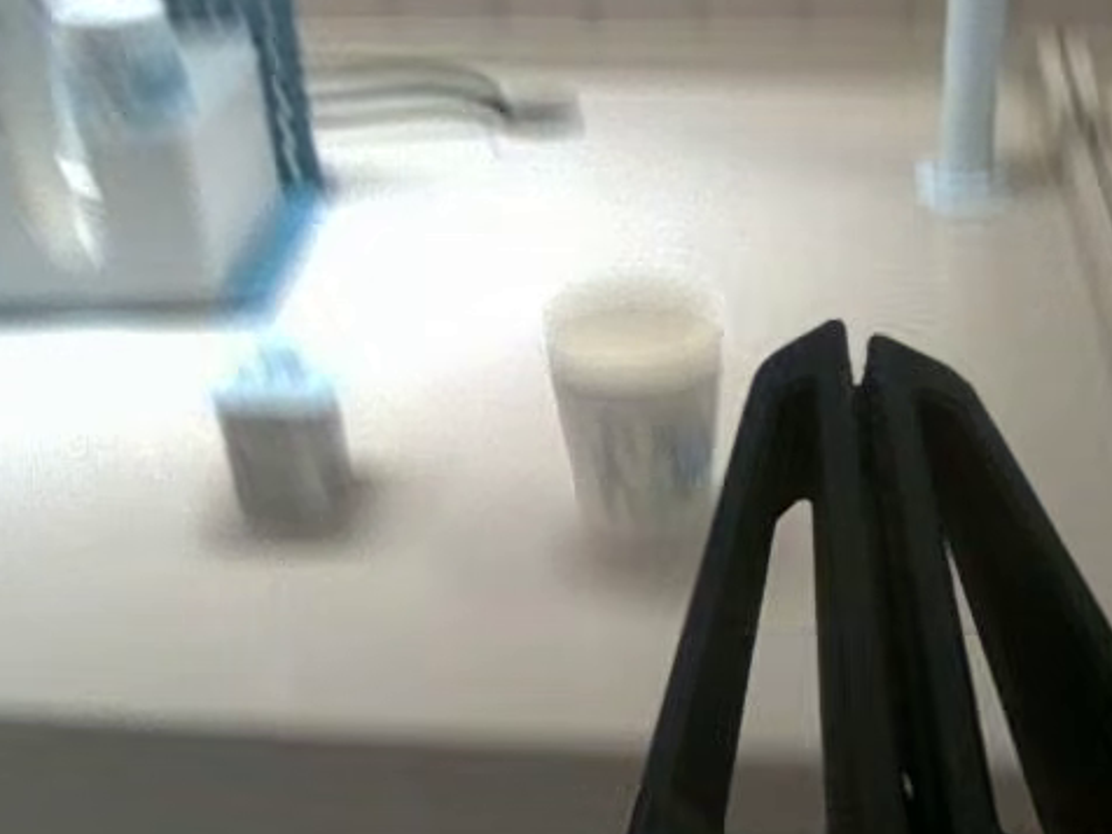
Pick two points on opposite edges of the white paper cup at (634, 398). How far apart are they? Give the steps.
Actual span ≈ 10.1 cm
Opposite edges: (634, 276), (634, 536)
Apparent span = 536 − 276 = 260 px
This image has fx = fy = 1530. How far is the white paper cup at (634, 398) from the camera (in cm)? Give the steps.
Depth = focal length × actual span ÷ apparent span = 1530 × 10.1 ÷ 260 = 59.4 cm
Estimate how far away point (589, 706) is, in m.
0.53
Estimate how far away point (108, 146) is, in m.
0.74
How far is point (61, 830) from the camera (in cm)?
56.1
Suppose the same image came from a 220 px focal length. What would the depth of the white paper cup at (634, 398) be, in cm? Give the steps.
Depth = focal length × actual span ÷ apparent span = 220 × 10.1 ÷ 260 = 8.5 cm
